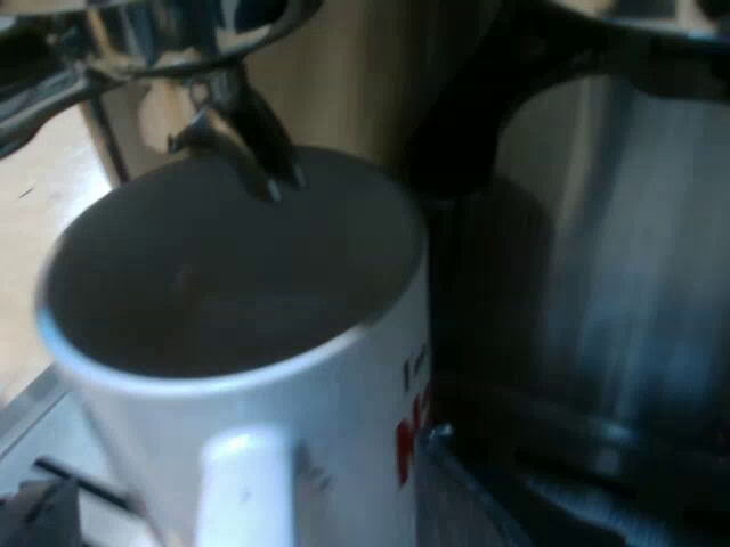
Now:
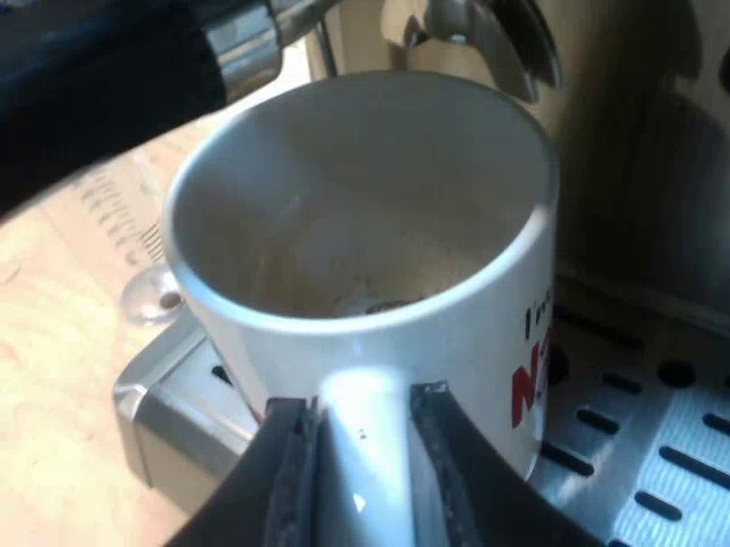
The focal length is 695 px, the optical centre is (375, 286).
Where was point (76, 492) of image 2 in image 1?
out of view
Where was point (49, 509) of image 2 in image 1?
out of view
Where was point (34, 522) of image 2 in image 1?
out of view
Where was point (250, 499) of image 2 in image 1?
on the gripper
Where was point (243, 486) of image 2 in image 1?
on the gripper
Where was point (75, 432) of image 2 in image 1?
out of view
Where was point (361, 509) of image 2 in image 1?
out of view
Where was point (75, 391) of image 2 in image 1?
out of view
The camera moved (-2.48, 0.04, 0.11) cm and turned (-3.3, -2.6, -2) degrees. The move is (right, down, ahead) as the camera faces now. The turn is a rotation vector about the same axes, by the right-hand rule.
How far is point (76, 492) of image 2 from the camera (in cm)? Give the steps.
Same point in image 1: out of view, so can't triangulate
Estimated depth ≈ 27.7 cm
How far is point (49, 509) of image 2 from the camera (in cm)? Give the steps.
Same point in image 1: out of view, so can't triangulate
Estimated depth ≈ 27.4 cm
